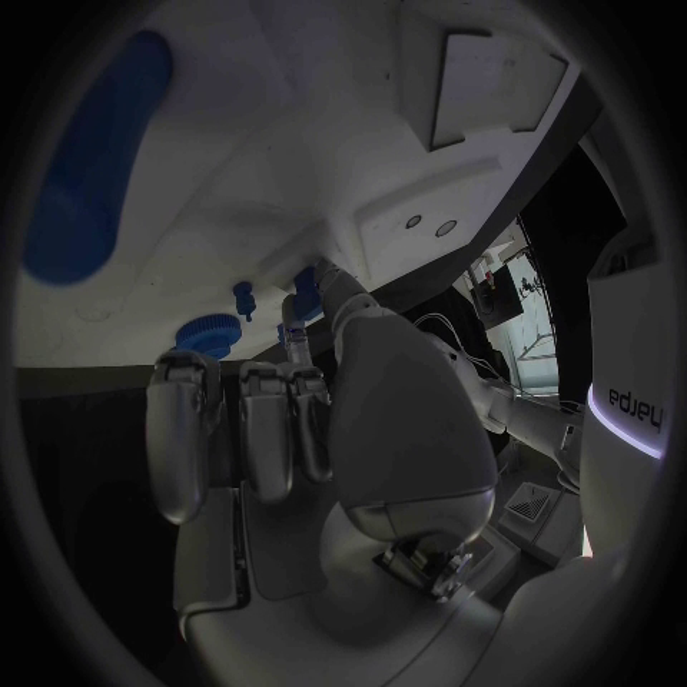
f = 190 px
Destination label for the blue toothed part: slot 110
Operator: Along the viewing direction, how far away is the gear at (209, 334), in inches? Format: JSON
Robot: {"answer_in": 5}
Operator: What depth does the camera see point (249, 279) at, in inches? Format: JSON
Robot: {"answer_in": 5}
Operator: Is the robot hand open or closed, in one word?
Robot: Closed
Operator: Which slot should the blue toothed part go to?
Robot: Slot 110
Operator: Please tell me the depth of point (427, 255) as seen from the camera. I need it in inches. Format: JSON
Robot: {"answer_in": 8}
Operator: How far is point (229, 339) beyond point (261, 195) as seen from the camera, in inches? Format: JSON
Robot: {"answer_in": 3}
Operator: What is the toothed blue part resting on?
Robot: The white table surface
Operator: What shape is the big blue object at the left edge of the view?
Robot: It is long with rounded ends.
